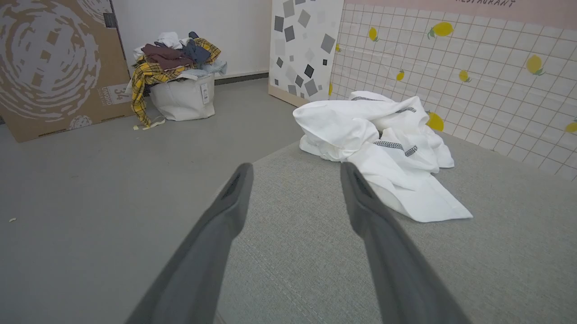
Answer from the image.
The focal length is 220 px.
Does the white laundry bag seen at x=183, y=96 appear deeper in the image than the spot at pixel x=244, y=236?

yep

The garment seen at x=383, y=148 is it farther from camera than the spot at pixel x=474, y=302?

yep

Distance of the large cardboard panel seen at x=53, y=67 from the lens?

around 959 mm

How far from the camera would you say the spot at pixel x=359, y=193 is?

around 89 mm

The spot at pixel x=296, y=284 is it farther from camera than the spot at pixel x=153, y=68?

nope

